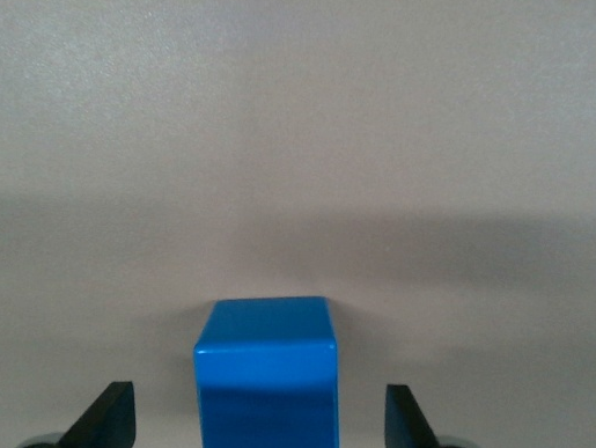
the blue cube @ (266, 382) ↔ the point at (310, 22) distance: 6 in
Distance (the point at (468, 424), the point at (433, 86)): 6 in
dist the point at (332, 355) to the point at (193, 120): 4 in
